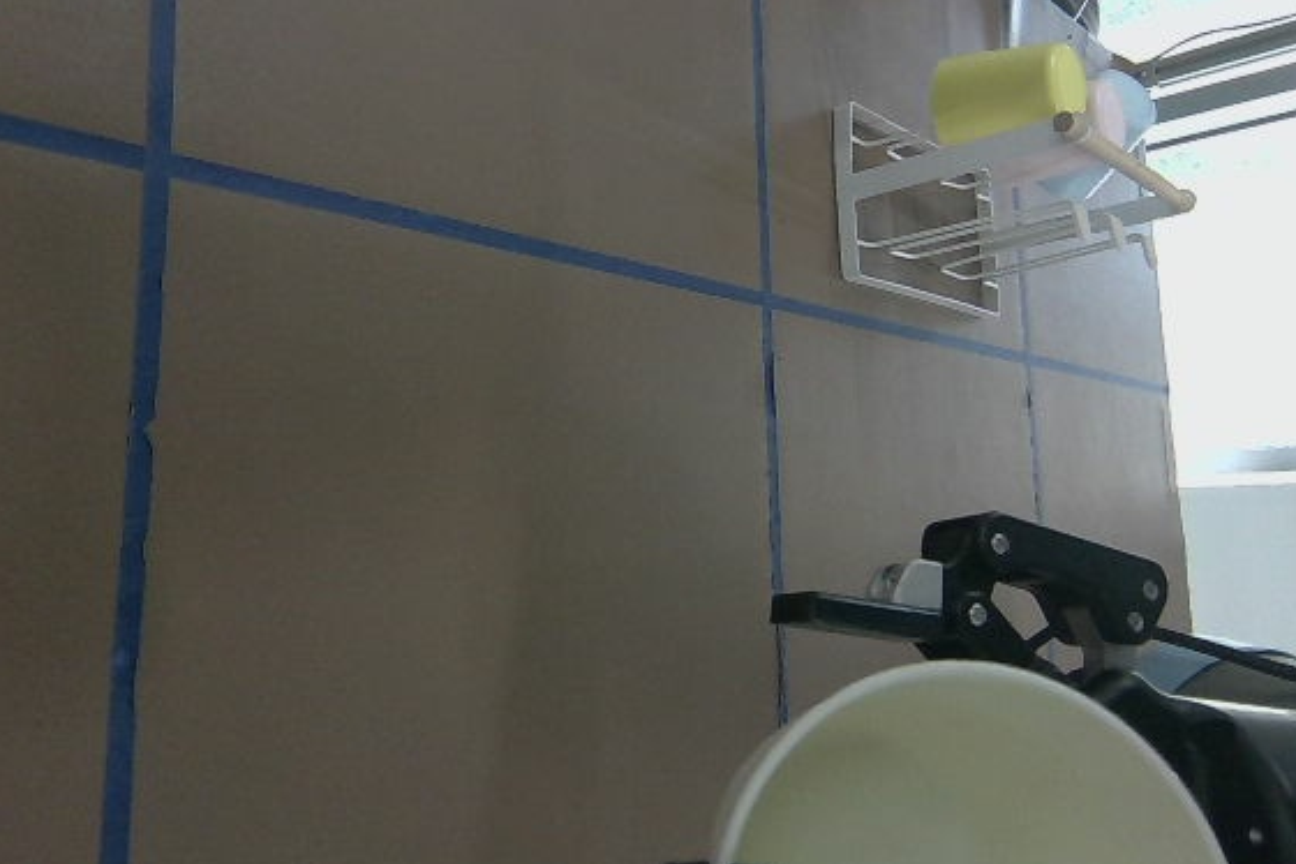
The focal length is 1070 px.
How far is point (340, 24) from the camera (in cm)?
48.4
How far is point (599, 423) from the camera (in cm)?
57.4
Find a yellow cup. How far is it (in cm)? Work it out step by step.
Location: (982, 91)
Edges: (931, 106), (1081, 69)
Span in pixels = √((1081 − 931)² + (106 − 69)²) = 154 px
Physical span ≈ 9.8 cm
Depth = focal length × physical span / span in pixels = 1070 × 9.8 / 154 = 68.1 cm
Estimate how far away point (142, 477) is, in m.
0.396
